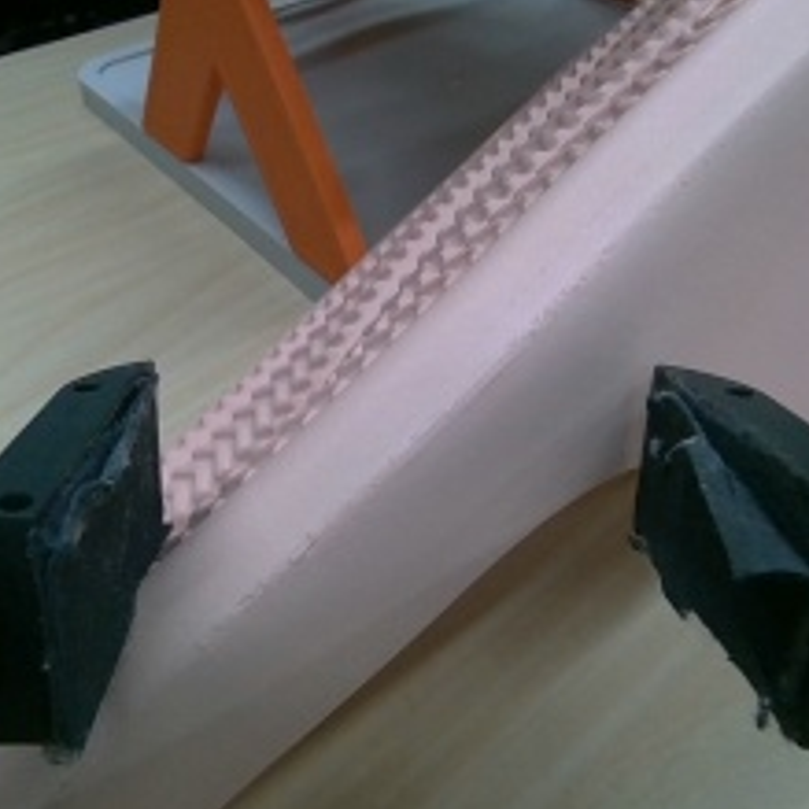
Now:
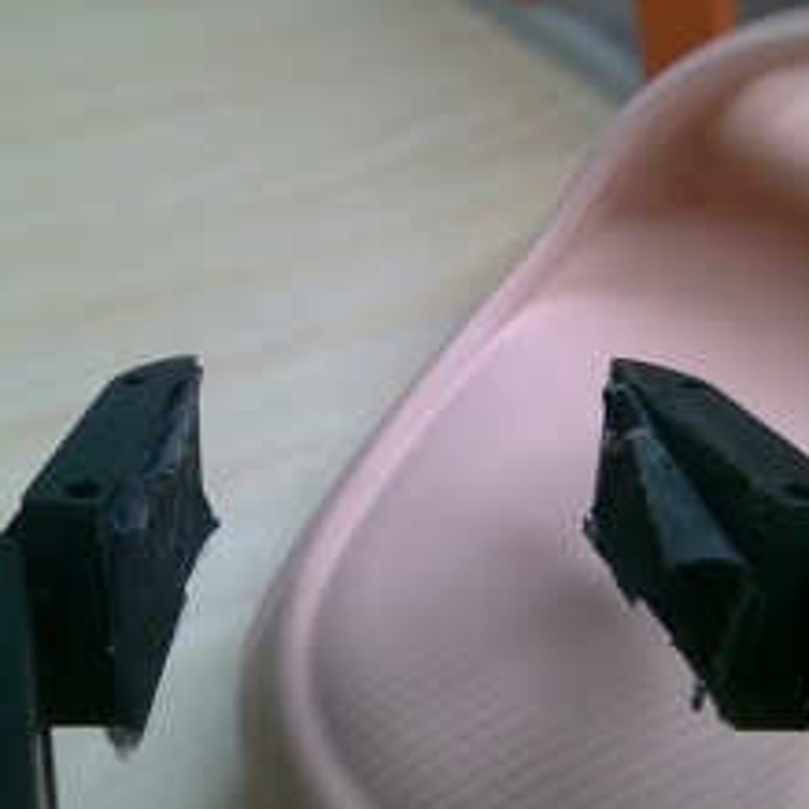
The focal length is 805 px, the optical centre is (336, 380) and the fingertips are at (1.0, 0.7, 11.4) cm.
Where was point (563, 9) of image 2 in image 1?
[223, 169]
